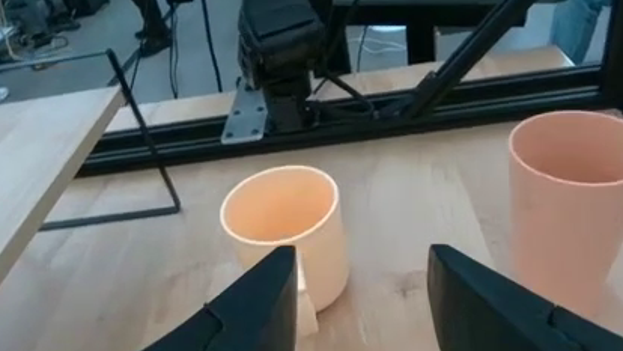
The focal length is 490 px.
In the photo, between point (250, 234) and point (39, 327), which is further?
point (39, 327)

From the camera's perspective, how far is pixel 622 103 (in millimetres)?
519

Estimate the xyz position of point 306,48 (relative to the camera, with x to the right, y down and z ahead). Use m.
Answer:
(-0.005, -0.131, 0.508)

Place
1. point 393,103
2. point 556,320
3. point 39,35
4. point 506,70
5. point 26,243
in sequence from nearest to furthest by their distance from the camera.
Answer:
1. point 556,320
2. point 26,243
3. point 393,103
4. point 506,70
5. point 39,35

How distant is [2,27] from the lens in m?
3.734

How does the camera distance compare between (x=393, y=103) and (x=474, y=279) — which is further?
(x=393, y=103)

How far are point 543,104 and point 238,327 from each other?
1.773ft

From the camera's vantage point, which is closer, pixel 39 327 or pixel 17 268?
pixel 39 327

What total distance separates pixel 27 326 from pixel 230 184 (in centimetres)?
23.0

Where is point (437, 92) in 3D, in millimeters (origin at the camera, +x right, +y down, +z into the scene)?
(136, -89, 525)

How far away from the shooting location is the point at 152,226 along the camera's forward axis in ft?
1.648

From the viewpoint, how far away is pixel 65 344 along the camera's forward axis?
1.298 ft

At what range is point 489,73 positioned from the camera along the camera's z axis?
2.087 ft

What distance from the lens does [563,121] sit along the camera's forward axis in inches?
11.95

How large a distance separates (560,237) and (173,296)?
11.99 inches

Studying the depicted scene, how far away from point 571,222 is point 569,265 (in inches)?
1.54

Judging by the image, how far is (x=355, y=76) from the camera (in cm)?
69.7

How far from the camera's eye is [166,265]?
449 millimetres

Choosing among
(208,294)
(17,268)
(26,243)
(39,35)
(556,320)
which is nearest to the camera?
(556,320)

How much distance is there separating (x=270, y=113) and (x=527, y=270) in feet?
1.124

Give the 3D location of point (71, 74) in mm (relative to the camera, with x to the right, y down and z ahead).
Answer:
(-1626, -683, 3328)

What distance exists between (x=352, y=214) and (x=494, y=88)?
0.246 m

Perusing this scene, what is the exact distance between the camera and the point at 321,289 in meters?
0.353
